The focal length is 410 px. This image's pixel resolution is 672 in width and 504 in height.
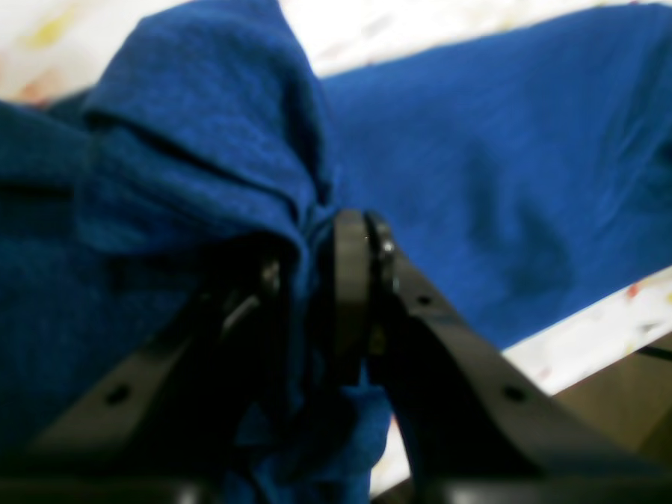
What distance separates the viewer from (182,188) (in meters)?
0.091

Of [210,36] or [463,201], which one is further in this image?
[463,201]

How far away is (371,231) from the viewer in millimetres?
108

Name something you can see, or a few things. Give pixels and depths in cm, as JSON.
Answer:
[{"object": "t-shirt", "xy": [545, 138], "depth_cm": 22.2}]

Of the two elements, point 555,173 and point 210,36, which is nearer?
point 210,36

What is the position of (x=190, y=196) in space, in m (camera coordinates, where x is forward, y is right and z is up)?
(0.091, -0.033, 0.013)

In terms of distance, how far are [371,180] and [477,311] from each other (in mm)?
80

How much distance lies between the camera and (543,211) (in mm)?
218

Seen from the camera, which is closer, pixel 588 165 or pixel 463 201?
pixel 463 201

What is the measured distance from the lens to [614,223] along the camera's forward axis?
0.248m

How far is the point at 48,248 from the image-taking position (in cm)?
12.8

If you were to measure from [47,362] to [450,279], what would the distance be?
159 mm

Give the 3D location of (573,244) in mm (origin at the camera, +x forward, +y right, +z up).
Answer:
(228, 130, 4)

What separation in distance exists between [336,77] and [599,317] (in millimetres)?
207

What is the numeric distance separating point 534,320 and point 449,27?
160 millimetres

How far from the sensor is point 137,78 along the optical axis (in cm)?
9.0

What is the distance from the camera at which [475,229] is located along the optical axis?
0.193 metres

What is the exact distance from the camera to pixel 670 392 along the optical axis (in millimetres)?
1648
